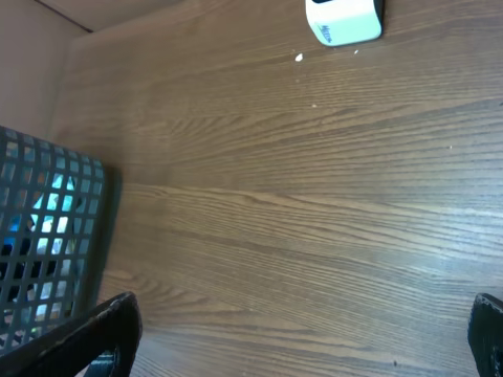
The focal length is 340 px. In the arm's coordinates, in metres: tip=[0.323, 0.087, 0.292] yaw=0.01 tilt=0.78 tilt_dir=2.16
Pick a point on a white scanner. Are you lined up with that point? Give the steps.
White scanner: pixel (344, 20)
Going straight down, the gripper lands at: (441, 272)
Gap right in the picture ≈ -0.085 m
Gap up in the picture ≈ 0.303 m
Picture right, in the arm's axes = (cos(yaw), sin(yaw)) = (cos(0.01), sin(0.01)) = (1.000, 0.010)
Picture up, in the arm's axes = (-sin(yaw), cos(yaw)) = (-0.010, 1.000)
Move = gap right * picture right + gap up * picture up = -0.085 * (1.000, 0.010) + 0.303 * (-0.010, 1.000) = (-0.088, 0.302) m
Goal = tip + move = (0.323, 0.087) + (-0.088, 0.302) = (0.235, 0.389) m
Distance to move = sqrt((-0.088)^2 + 0.302^2) = 0.315 m
Lined up (within 0.02 m)? 0.315 >= 0.02, so no
